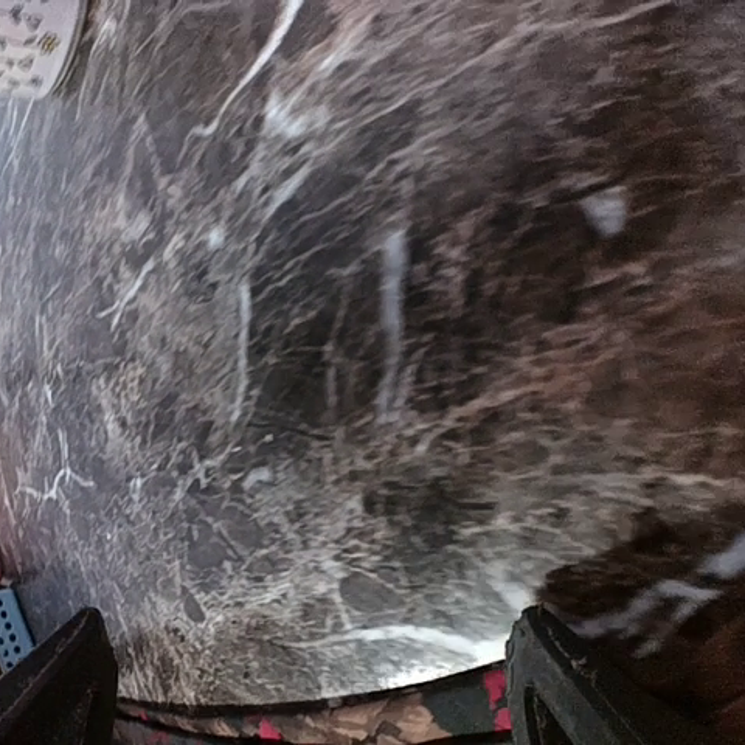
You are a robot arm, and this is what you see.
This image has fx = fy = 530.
Q1. In image space from the wrist cam, does the gripper go up or down toward the camouflage cloth at (460,705)?
A1. Go down.

Q2. how far is the camouflage cloth at (460,705) off the gripper centerline, left or right?
A2. For the camouflage cloth at (460,705): 3.6 cm right.

